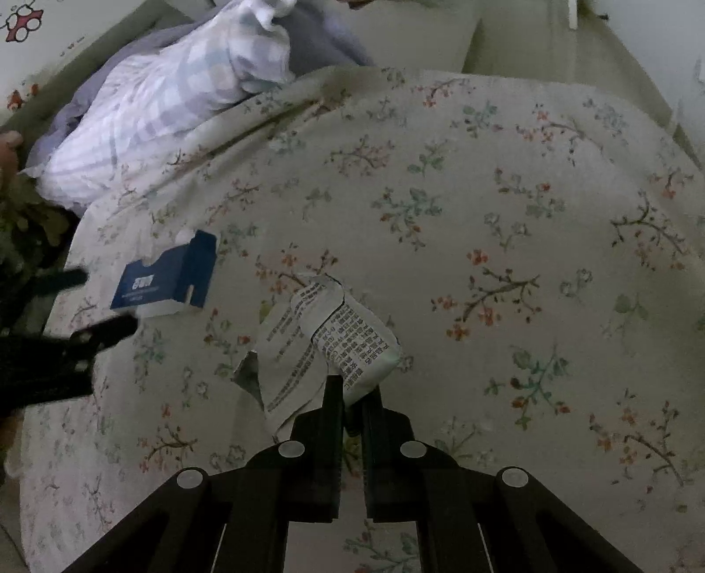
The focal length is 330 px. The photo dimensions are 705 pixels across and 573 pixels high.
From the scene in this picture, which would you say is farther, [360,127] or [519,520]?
[360,127]

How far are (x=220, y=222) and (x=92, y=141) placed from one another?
0.531 meters

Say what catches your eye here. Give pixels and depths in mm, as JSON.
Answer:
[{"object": "torn white wrapper", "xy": [326, 340], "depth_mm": 95}, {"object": "pillow", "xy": [163, 106], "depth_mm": 236}, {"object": "blue carton", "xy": [170, 278], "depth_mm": 209}]

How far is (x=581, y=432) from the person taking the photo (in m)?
0.115

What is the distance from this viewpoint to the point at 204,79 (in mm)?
213

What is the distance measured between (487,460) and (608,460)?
62mm

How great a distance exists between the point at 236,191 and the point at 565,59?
151.6cm

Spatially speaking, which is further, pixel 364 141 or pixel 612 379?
pixel 364 141

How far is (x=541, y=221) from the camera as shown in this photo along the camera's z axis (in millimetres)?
170

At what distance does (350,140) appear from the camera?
253 mm

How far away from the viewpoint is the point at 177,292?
7.97 inches

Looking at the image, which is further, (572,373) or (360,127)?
(360,127)

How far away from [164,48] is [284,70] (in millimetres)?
1361

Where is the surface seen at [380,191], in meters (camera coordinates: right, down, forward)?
(0.018, -0.074, 0.217)

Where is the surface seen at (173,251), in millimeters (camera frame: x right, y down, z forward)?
(-136, -36, 220)

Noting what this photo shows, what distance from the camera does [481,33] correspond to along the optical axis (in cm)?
100.0

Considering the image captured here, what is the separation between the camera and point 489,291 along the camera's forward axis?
0.533 ft

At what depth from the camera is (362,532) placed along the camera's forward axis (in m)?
0.125
